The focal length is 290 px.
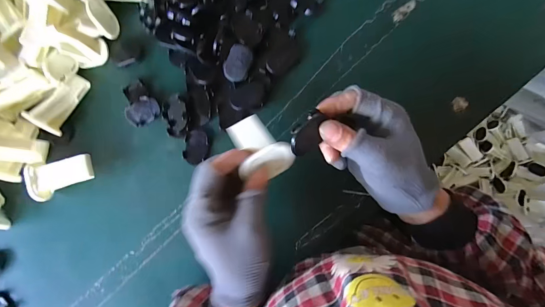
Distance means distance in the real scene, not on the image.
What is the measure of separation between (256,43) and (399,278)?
0.905ft

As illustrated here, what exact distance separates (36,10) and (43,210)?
0.791 feet

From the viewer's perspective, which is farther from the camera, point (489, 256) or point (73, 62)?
point (73, 62)

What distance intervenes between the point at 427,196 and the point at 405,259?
0.06m

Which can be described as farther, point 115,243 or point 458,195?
point 115,243

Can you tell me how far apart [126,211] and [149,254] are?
0.06m

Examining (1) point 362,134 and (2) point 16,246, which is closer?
(1) point 362,134

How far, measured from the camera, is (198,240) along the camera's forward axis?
244mm

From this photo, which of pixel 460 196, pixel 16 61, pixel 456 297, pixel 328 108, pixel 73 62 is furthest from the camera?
pixel 73 62

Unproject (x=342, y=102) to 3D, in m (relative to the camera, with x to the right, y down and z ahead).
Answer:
(0.060, -0.044, 0.249)

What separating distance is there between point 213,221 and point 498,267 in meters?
0.25

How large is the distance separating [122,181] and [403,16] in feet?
1.30

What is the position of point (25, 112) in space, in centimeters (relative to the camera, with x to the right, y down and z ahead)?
(-30.1, -5.0, 34.6)

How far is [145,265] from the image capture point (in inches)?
13.88

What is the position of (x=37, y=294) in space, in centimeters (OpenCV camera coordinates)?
(-30.0, 18.0, 36.5)

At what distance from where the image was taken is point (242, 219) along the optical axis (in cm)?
23.9

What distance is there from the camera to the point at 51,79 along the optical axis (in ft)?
1.14

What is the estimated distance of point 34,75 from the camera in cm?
34.1

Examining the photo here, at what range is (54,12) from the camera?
1.087 feet

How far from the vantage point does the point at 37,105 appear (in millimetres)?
358

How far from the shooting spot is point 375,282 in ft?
0.61

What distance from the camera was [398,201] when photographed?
260 millimetres

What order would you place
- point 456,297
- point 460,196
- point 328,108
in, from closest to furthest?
point 456,297, point 328,108, point 460,196
